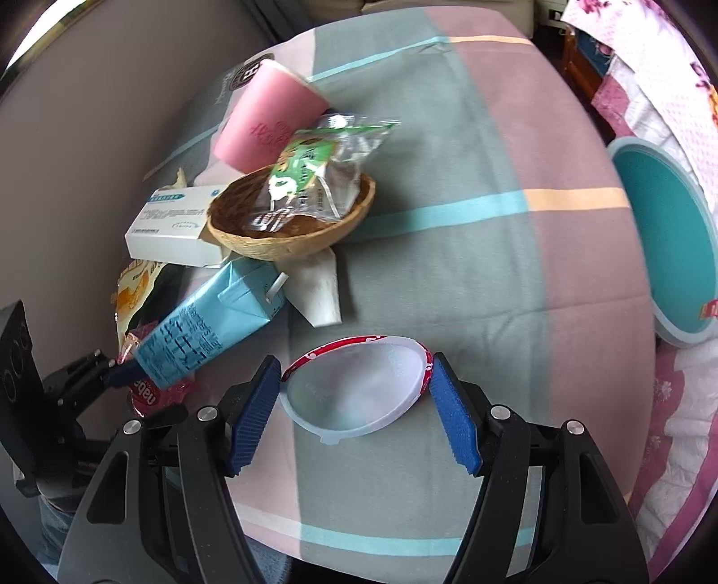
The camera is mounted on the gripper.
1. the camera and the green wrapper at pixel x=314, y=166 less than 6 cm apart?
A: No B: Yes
A: No
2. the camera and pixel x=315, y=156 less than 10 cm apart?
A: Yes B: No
B: No
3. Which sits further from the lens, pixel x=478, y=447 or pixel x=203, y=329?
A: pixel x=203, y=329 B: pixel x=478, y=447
A: pixel x=203, y=329
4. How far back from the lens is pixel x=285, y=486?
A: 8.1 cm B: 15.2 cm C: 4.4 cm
B: 15.2 cm
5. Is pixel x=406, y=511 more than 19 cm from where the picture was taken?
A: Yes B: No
B: No
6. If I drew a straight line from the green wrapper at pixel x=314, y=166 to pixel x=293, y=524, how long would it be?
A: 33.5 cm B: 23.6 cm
B: 23.6 cm
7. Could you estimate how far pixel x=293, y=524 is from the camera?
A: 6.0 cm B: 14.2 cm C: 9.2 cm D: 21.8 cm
B: 14.2 cm
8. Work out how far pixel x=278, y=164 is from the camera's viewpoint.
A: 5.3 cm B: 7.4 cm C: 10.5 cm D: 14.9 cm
D: 14.9 cm
